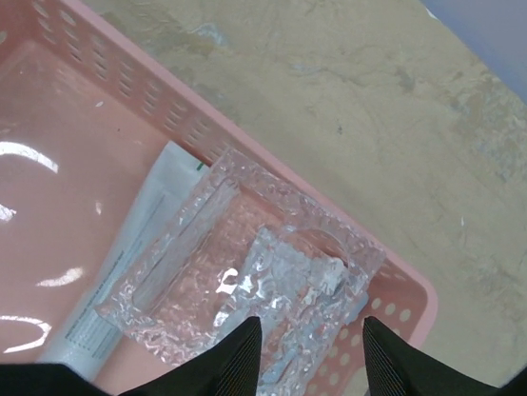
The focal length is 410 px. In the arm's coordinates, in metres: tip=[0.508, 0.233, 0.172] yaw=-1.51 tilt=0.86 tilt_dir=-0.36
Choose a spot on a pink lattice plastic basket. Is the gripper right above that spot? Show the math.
Pink lattice plastic basket: pixel (49, 110)
Going straight down, the gripper lands at: (219, 277)
Offset right in the image ≈ -0.100 m
Offset up in the image ≈ 0.102 m
Image right, in the arm's axes = (cos(yaw), sin(yaw)) = (cos(-1.51), sin(-1.51)) = (0.061, -0.998)
Image up, in the arm's axes = (-sin(yaw), cos(yaw)) = (0.998, 0.061)
Move = offset right × image right + offset up × image up = -0.100 × (0.061, -0.998) + 0.102 × (0.998, 0.061) = (0.096, 0.106) m
Goal = tip + move = (0.508, 0.233) + (0.096, 0.106) = (0.604, 0.339) m
Length of the move = √(0.096² + 0.106²) = 0.143 m
Lined up (within 0.02 m)? 0.143 ≥ 0.02, so no
